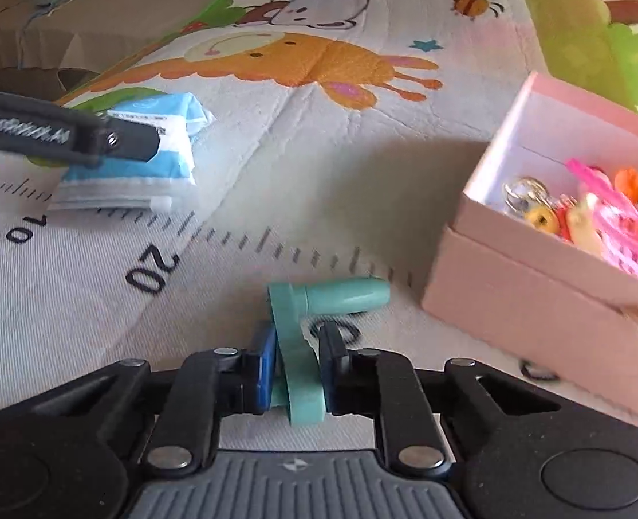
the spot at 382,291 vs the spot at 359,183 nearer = the spot at 382,291
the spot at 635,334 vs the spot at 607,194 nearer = the spot at 635,334
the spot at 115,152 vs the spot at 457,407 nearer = the spot at 457,407
